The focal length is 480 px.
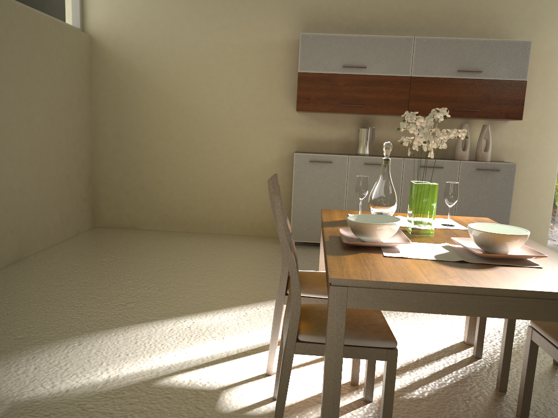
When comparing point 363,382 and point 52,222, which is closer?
point 363,382

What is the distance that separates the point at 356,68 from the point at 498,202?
80.7 inches

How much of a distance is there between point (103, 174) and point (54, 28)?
1.68 m

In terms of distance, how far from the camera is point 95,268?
4.19 m

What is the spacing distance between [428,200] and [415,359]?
1.02 m

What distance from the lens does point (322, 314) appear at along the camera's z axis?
2.07m

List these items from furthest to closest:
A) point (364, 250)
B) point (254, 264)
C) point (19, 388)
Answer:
point (254, 264)
point (19, 388)
point (364, 250)

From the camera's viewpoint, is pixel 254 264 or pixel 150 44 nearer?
pixel 254 264

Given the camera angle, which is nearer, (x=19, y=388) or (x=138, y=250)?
(x=19, y=388)

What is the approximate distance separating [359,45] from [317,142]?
1.13 meters

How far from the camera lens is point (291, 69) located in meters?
5.34

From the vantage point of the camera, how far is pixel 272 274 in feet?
13.9

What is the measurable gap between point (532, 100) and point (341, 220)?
12.4 feet

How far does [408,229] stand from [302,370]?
94 cm

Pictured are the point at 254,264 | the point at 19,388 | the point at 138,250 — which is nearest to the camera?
the point at 19,388

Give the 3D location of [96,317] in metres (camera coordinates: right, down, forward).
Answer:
(-1.19, 0.70, 3.15)

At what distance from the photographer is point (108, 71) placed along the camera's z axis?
5.48 m

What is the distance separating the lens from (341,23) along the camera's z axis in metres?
5.23

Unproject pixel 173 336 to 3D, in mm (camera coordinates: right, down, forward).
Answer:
(-640, 768, 2917)

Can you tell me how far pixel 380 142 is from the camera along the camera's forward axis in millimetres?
5404

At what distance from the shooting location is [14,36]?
4.06 metres

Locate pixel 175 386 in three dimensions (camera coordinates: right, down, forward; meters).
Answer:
(-0.51, 0.87, 2.36)

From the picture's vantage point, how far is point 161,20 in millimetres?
5356
